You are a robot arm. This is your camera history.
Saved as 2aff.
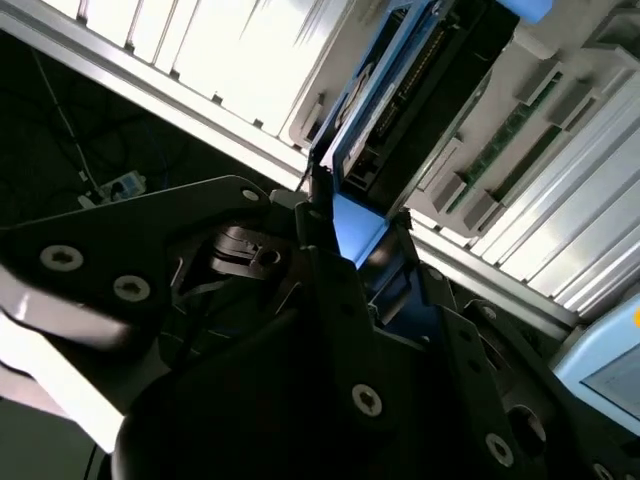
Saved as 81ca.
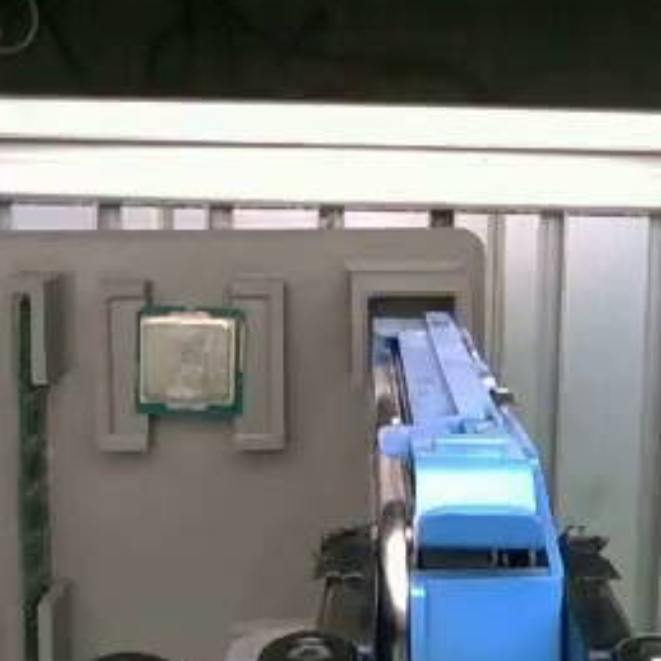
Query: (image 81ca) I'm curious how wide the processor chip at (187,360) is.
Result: 3.5 cm
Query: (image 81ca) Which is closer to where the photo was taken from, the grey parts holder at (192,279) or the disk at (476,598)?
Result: The disk
